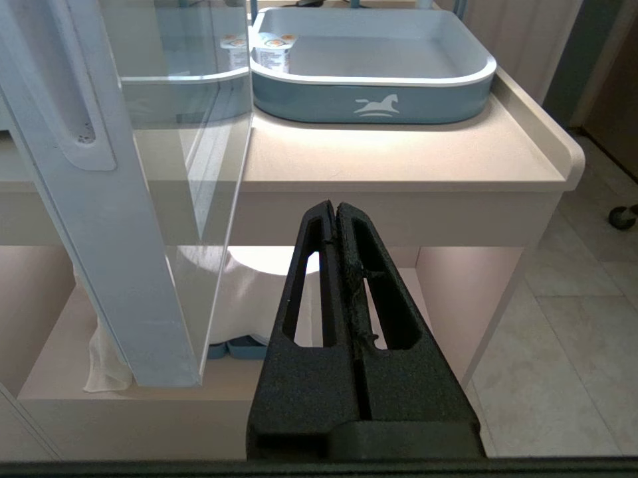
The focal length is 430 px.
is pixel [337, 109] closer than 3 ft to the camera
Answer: yes
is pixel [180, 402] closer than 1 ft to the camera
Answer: no
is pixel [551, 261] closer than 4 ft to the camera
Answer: no
